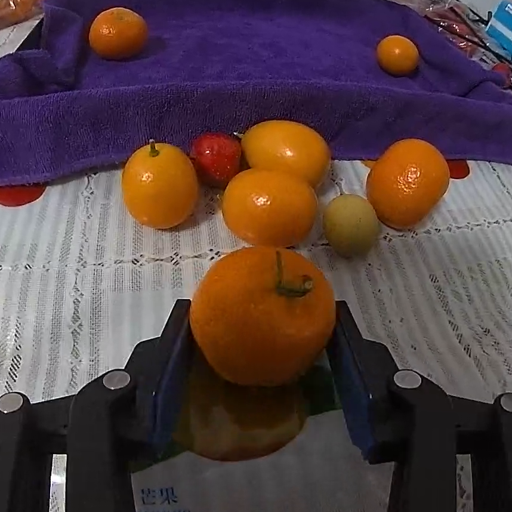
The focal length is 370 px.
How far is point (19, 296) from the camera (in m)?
0.12
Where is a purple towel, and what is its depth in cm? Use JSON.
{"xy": [238, 54], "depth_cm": 25.0}
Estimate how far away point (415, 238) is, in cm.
16.5
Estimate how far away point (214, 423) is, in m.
0.10
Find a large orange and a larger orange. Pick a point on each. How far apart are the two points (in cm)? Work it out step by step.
Large orange: pixel (261, 307), depth ≈ 9.1 cm
Larger orange: pixel (268, 207), depth ≈ 13.5 cm
Offset across the image ≈ 2.6 cm
Depth offset = 13.5 - 9.1 = 4.4 cm
Distance = √(offset across the image² + depth offset²) = √(2.6² + 4.4²) = 5.1 cm
